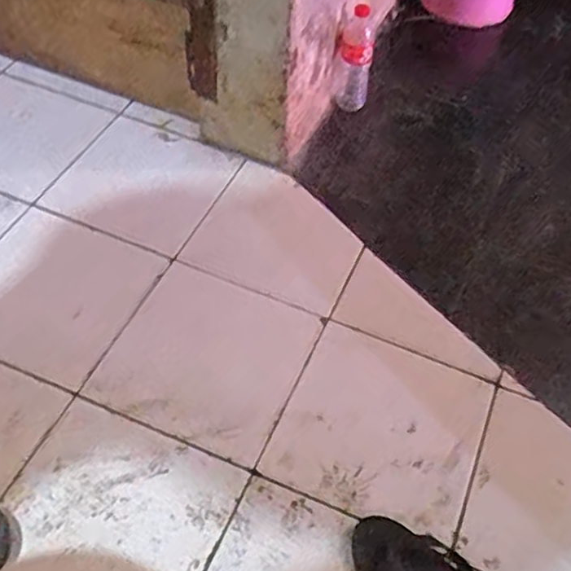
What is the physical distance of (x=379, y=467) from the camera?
0.936m

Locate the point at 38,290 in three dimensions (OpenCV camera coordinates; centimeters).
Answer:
(-42.9, 0.9, 115.1)

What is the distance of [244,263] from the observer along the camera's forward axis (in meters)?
1.202

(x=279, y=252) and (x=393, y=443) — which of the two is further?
(x=279, y=252)

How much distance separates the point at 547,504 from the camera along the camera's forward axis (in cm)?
90.9

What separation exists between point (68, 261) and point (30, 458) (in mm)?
375

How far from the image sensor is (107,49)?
145.7 cm

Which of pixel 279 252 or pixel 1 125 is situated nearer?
pixel 279 252

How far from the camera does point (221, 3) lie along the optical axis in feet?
3.632

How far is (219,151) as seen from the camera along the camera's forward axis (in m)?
1.341

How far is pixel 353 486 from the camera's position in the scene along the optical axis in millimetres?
922

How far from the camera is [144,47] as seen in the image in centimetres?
141.0

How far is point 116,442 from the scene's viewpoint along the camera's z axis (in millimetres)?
962

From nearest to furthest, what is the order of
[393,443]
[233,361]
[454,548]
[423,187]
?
1. [454,548]
2. [393,443]
3. [233,361]
4. [423,187]

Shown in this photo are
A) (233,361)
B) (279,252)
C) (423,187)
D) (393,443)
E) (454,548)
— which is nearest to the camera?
(454,548)

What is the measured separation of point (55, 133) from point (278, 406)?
2.810 feet

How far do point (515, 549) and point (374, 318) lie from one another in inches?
16.43

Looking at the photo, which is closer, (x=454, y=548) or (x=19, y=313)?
(x=454, y=548)

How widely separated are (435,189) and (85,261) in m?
0.709

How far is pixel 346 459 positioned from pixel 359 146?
2.665ft

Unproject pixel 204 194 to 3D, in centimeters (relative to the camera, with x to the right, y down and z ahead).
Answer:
(-16.1, -18.0, 130.5)

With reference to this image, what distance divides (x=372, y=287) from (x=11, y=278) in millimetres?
633

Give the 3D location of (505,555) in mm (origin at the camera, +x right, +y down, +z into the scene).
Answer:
(297, 364, 861)
